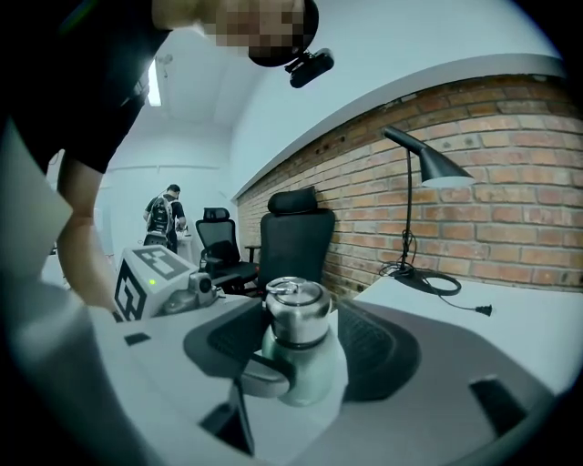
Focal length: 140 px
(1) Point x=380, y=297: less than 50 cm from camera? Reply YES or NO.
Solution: YES
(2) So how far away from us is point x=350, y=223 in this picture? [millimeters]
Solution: 639 mm
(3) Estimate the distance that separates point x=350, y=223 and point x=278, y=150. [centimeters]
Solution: 71.0 cm
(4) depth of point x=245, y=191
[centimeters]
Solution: 209.2 cm
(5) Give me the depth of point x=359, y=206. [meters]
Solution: 0.594 m
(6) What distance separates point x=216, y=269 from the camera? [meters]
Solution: 1.198 m
